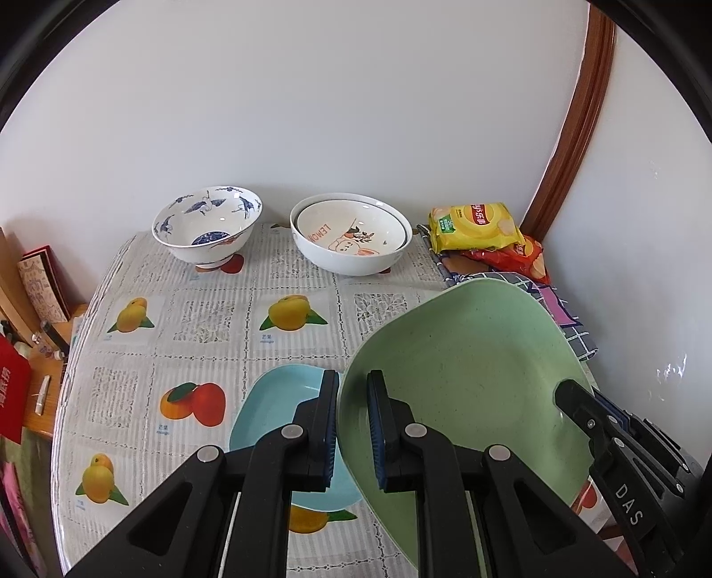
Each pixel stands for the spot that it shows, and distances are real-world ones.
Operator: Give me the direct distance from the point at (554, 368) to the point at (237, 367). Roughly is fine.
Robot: My estimate is 12 in.
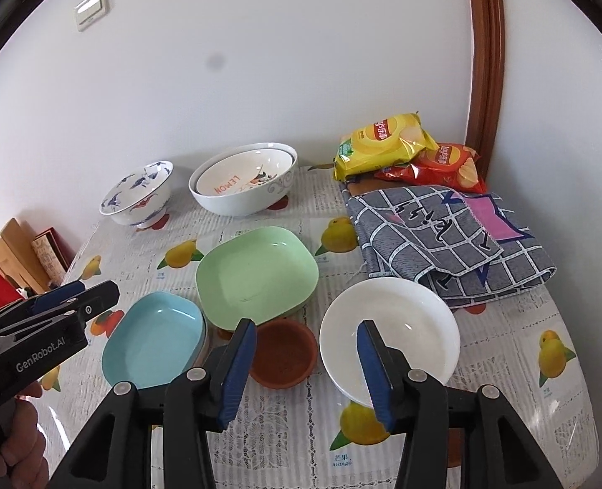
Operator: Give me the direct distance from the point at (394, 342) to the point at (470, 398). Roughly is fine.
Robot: My estimate is 7 in.
